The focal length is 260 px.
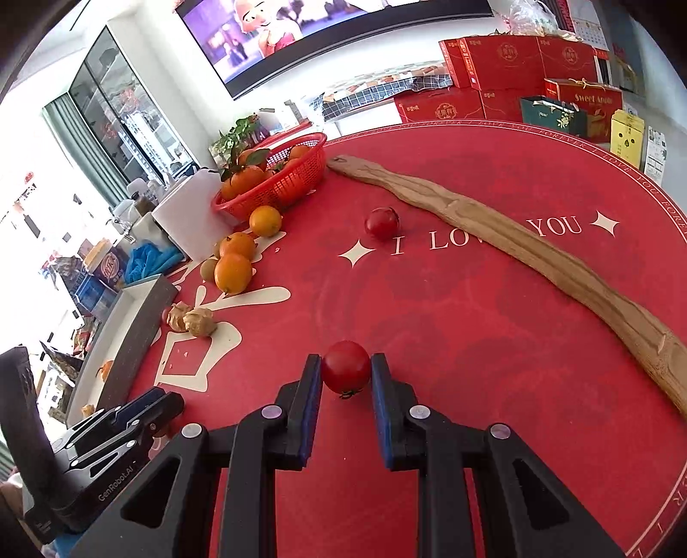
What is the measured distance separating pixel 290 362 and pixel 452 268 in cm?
11.4

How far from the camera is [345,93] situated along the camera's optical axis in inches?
46.33

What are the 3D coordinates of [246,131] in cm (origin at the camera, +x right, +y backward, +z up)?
(-71.9, -156.7, 117.1)

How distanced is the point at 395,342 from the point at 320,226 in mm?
145

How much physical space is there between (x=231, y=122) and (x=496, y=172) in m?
2.157

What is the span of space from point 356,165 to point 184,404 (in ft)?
0.985

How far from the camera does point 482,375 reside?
0.349 ft

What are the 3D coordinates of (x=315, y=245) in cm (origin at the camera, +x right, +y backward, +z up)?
(-2.6, -22.6, 4.1)

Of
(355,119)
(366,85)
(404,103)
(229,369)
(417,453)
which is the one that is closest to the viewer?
(417,453)

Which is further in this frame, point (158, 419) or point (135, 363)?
point (135, 363)

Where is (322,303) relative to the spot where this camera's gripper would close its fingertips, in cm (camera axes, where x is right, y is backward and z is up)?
(-1.7, -4.8, 3.0)

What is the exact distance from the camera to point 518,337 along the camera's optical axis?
10.8cm

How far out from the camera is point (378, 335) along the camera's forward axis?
0.144 metres

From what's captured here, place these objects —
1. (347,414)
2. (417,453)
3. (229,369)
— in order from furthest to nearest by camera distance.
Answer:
(229,369)
(347,414)
(417,453)

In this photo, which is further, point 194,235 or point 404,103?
point 404,103

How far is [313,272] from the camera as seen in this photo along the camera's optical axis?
202 millimetres

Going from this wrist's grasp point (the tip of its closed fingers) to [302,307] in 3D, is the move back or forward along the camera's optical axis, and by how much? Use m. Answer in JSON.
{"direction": "forward", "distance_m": 0.054}

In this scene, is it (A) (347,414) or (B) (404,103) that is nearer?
(A) (347,414)

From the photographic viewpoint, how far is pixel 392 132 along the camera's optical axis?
1.143 feet

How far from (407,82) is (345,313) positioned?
1508mm

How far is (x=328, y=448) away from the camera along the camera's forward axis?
0.114m

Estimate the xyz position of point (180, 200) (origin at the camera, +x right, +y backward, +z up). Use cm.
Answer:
(-20.1, -26.3, 11.4)

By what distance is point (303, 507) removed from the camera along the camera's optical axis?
0.096 metres

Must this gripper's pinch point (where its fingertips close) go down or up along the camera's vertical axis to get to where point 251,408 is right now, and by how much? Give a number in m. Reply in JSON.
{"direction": "down", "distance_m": 0.034}

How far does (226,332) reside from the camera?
0.664ft

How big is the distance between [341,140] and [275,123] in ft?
5.062

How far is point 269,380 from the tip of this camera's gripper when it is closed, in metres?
0.058
